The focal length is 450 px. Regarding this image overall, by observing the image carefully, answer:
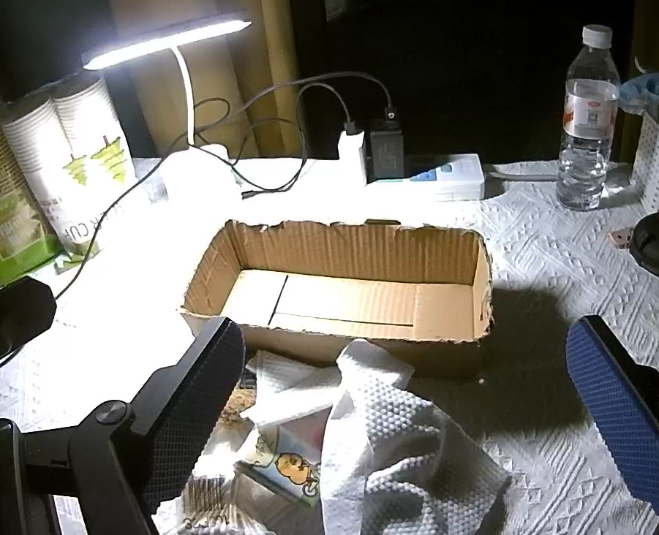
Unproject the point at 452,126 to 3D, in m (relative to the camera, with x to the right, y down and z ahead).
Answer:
(0.238, -0.274, 0.824)

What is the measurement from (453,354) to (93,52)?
15.30 inches

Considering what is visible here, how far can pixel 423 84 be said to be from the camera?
789 millimetres

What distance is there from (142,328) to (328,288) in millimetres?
208

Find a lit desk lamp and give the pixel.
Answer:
(170, 45)

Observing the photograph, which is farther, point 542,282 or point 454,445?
point 542,282

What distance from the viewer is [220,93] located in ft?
2.219

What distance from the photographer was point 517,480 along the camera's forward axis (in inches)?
11.36

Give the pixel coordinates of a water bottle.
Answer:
(591, 118)

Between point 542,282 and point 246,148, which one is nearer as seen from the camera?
point 542,282

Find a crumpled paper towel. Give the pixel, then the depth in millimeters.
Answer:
[404,476], 275 millimeters

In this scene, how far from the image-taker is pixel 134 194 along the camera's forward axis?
0.561 meters

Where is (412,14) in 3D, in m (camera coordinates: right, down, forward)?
(0.137, -0.447, 0.698)

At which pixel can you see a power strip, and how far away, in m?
(448, 177), 0.544 m

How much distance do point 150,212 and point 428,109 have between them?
0.553 meters

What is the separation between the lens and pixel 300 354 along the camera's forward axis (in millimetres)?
376

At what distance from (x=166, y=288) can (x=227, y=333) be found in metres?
0.423

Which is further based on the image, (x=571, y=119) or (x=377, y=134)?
(x=377, y=134)

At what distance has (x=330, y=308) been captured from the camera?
44.5 cm

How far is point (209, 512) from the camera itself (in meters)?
0.281

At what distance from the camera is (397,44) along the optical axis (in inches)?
28.81

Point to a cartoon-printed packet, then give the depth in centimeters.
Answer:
[287, 469], 30.0 centimeters
